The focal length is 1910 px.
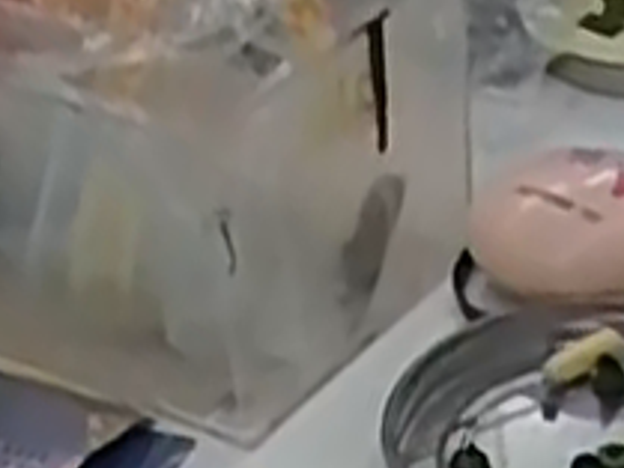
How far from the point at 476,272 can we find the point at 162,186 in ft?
0.277

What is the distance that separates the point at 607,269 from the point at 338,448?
71 mm

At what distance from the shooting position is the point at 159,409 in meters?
0.396

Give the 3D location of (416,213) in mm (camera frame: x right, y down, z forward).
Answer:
(23, -5, 429)

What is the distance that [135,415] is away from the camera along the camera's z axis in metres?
0.393

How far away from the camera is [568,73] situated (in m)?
0.495

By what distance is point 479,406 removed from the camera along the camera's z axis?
383 millimetres

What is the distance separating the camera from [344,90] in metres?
0.376

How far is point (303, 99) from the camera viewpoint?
0.368 metres

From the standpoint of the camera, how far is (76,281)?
0.392 m

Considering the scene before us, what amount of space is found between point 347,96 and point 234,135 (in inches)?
1.07

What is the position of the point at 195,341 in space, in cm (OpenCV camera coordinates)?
(-2.3, 2.1, 38.0)

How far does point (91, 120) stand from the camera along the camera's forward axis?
0.360 metres

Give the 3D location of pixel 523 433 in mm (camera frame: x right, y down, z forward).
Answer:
(42, 39, 376)

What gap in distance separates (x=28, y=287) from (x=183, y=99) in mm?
52

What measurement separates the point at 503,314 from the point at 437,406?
27 millimetres

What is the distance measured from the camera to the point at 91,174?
0.370 meters
